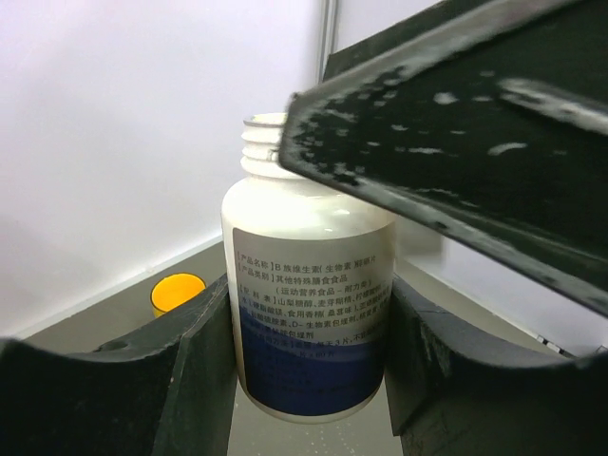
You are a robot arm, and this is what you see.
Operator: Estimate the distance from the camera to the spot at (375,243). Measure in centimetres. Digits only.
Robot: 9.3
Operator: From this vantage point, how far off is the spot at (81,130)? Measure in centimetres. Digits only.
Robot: 56.4
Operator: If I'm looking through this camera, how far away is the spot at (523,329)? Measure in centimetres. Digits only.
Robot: 75.5
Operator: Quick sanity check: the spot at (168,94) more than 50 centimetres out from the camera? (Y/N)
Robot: Y
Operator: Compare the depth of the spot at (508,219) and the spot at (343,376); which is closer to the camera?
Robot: spot at (508,219)
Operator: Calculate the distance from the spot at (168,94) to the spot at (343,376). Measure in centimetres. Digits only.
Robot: 65.1
